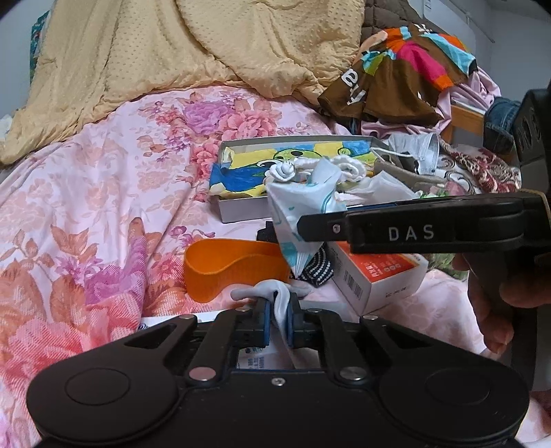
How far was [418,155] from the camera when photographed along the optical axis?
1.075ft

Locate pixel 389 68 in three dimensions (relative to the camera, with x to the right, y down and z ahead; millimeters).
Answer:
(292, -448, 527)

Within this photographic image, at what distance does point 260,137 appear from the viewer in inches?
20.82

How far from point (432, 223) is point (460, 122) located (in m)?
0.66

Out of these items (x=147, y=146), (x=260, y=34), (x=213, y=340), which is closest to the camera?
(x=213, y=340)

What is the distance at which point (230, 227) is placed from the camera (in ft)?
1.10

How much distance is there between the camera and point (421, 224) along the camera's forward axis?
3.52 inches

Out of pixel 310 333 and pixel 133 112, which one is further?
pixel 133 112

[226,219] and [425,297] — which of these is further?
[226,219]

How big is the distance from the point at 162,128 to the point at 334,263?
1.546ft

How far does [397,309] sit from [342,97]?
59.7cm

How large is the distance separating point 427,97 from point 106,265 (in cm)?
73.5

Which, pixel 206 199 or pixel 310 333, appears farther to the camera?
pixel 206 199

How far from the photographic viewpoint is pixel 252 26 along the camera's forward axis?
2.281ft

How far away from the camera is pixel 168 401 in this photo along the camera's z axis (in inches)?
1.82

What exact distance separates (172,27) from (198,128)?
46.1cm

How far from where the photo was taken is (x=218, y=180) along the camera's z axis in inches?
14.35

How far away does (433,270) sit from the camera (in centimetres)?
27.4

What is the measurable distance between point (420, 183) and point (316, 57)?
604mm

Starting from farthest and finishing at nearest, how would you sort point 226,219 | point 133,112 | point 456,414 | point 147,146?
point 133,112 > point 147,146 > point 226,219 > point 456,414

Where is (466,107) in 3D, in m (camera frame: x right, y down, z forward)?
(0.491, -0.342, 0.477)

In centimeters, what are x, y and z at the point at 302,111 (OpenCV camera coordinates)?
(6.4, -35.2, 65.8)

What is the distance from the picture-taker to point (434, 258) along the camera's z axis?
0.867ft
